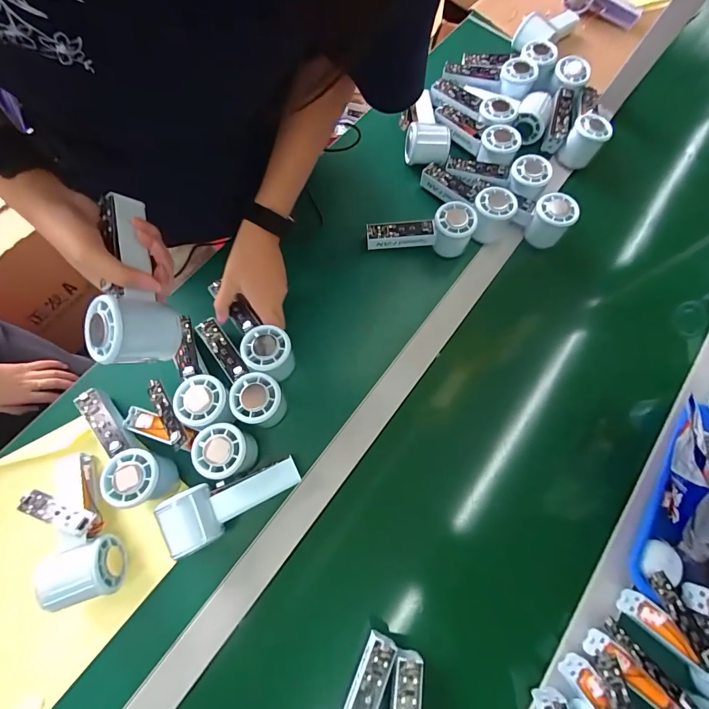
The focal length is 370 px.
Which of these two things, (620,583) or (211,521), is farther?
(620,583)

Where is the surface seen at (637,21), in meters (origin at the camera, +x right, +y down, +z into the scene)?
(0.536, -0.630, 0.697)

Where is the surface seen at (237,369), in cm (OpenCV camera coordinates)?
(-13.8, 1.8, 43.5)

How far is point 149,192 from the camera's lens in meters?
0.389

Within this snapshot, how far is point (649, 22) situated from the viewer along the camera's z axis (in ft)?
2.245

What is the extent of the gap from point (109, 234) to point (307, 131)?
0.740 ft

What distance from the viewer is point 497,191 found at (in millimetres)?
525

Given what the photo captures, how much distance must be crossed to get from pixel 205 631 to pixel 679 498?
1.812ft

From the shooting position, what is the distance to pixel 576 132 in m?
0.579

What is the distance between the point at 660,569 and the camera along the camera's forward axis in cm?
41.8

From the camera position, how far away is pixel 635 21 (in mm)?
700

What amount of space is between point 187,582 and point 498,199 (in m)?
0.623

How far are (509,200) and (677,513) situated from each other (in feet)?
1.440

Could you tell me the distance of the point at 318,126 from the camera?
0.397 meters

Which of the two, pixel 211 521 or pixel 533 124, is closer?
pixel 211 521

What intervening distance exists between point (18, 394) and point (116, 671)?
493 millimetres

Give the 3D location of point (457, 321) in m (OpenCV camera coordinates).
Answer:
(0.147, -0.047, 0.525)

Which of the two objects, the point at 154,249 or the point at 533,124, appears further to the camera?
the point at 533,124

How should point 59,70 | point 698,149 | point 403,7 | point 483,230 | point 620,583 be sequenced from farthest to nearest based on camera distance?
point 698,149
point 483,230
point 620,583
point 403,7
point 59,70

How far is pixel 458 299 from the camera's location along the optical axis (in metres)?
0.537

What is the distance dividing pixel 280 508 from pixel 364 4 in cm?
54.3

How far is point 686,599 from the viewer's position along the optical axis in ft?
1.377

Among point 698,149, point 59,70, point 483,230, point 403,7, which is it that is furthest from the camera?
point 698,149
